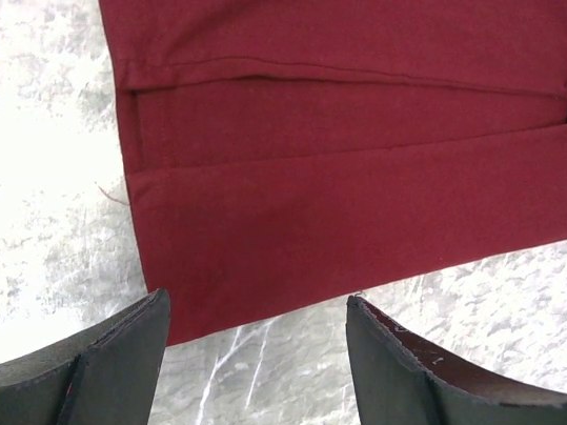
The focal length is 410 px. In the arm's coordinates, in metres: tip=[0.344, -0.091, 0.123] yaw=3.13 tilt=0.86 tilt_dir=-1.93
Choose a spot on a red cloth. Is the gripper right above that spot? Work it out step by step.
Red cloth: at (322, 149)
Where the gripper would land: (200, 269)
Error right in the picture: about 0.080 m
Error up in the picture: about 0.077 m
Picture right, in the arm's axes = (cos(yaw), sin(yaw)) = (cos(3.13), sin(3.13)) = (-1.000, 0.012)
Picture up, in the arm's axes = (-sin(yaw), cos(yaw)) = (-0.012, -1.000)
Move = error right * picture right + error up * picture up = 0.080 * (-1.000, 0.012) + 0.077 * (-0.012, -1.000) = (-0.081, -0.076) m
New position = tip + move = (0.344, -0.091) + (-0.081, -0.076) = (0.263, -0.167) m
Length of the move = sqrt((-0.081)^2 + (-0.076)^2) = 0.111 m
Lined up (within 0.02 m)? 0.111 >= 0.02, so no
